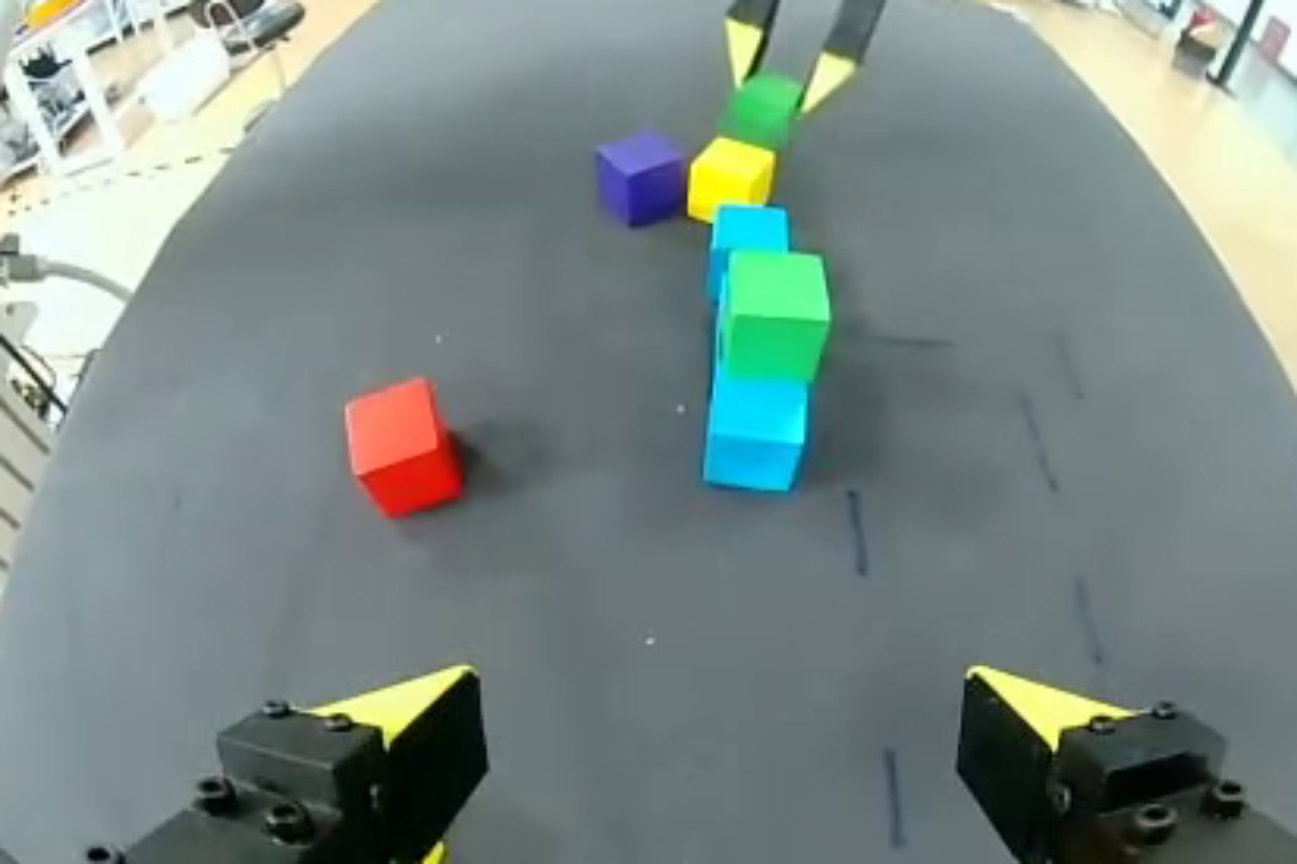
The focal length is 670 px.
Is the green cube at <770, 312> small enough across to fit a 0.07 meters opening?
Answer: Yes.
